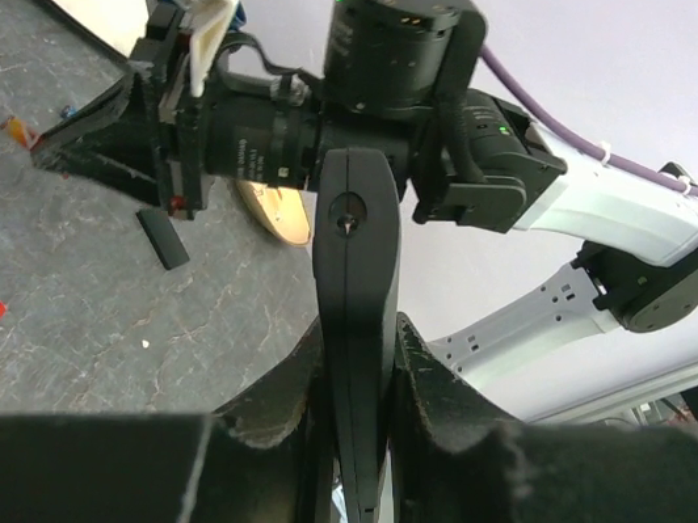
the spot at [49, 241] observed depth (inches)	14
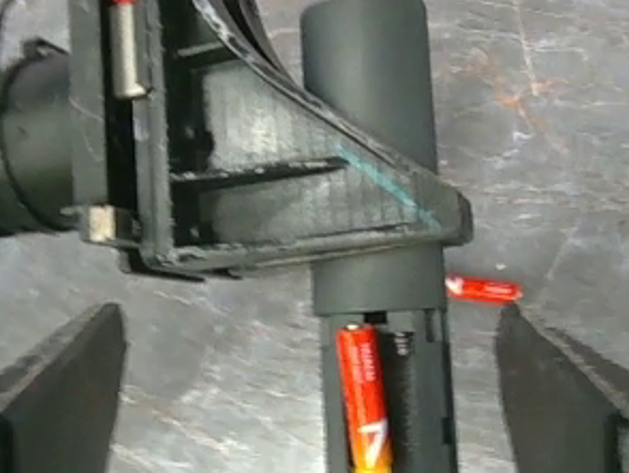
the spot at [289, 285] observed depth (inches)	17
